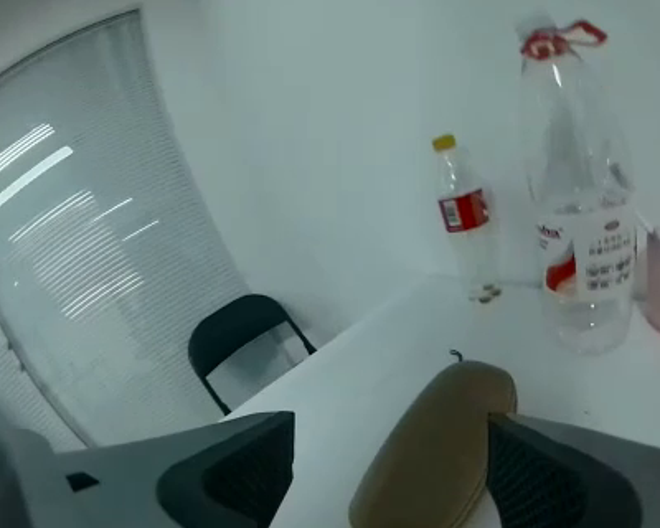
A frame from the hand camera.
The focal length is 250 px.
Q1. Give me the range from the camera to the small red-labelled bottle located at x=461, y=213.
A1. approx. 30.0 centimetres

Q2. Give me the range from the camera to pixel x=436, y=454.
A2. approx. 12.6 centimetres

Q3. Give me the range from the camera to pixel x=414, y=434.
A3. approx. 14.6 centimetres

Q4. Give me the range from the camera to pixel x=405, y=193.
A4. approx. 43.1 centimetres

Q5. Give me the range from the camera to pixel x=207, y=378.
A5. approx. 107.3 centimetres

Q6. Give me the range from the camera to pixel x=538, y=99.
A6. approx. 16.9 centimetres

